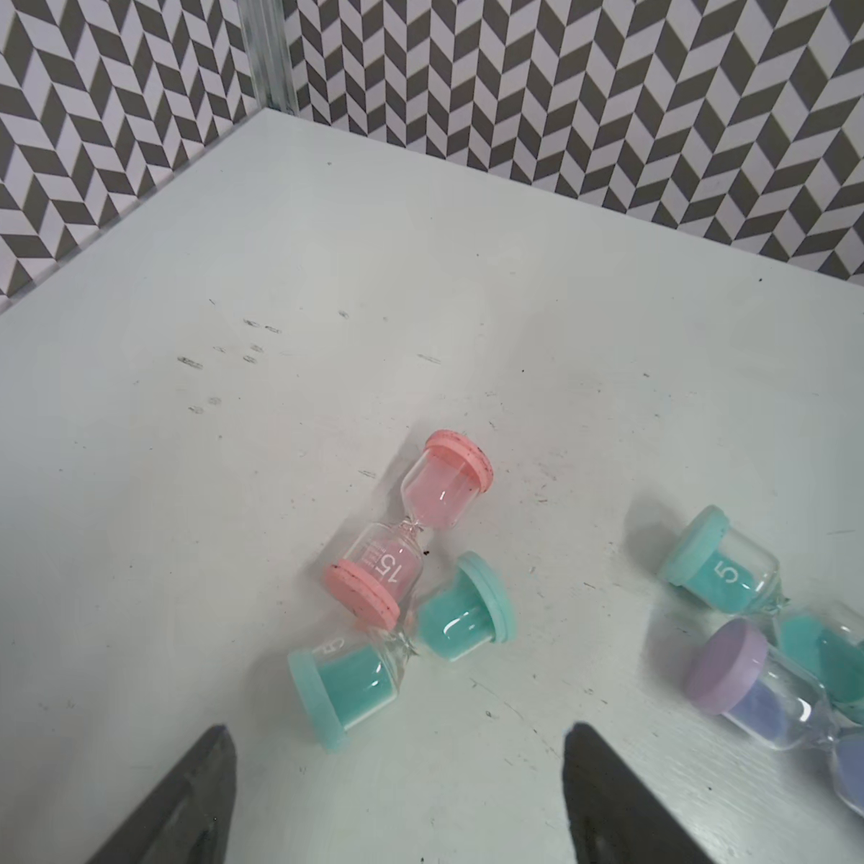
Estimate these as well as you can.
<question>In a horizontally mirrored copy of this shot, the lilac cap @ (x=728, y=667) sits on which side of the pink cap @ (x=454, y=442), right or left?</question>
<answer>left</answer>
<question>If the robot grabbed at the view's centre and missed the lilac cap @ (x=728, y=667), which way should the next attempt move, left or right?</question>
<answer>right</answer>
